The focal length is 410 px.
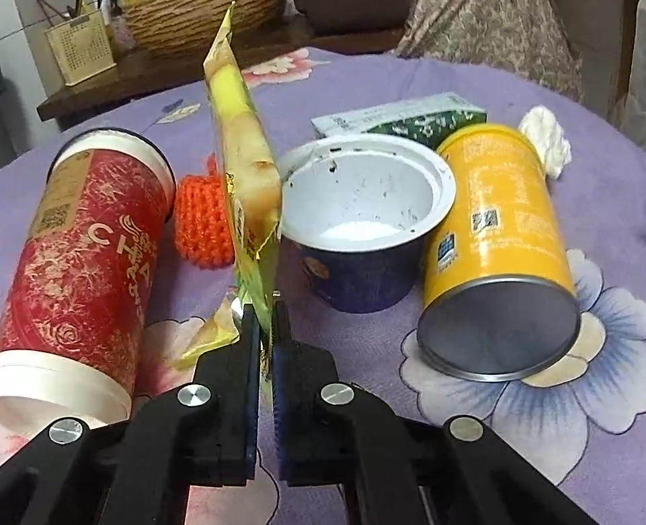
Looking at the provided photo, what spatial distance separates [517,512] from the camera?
53mm

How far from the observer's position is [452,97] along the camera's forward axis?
280 millimetres

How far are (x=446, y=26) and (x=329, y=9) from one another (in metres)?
0.23

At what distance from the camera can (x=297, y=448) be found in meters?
0.07

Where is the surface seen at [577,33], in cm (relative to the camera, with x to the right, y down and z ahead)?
(83.1, -66.3, 96.8)

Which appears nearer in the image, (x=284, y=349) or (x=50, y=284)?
(x=284, y=349)

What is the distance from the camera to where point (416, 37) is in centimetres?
67.5

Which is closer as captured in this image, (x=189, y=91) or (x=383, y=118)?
(x=383, y=118)

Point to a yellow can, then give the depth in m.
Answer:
(499,250), 0.138 m

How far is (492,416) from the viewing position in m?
0.16

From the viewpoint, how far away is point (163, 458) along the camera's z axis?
0.06m

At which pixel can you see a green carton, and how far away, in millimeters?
[398,119], 256 millimeters

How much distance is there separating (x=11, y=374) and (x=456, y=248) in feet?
0.57

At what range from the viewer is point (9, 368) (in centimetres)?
11.6

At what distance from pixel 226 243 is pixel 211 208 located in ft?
0.07

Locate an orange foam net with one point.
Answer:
[204,220]

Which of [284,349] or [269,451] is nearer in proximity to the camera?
[284,349]

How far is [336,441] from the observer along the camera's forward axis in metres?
0.07

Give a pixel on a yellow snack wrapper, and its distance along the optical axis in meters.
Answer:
(240, 142), 0.094 meters

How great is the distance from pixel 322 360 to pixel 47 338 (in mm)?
108

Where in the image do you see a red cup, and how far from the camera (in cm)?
(83, 257), 15.8 cm

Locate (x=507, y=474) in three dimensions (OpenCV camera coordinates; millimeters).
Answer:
(32, 36, 58)

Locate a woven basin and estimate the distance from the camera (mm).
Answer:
[204,11], 651 mm
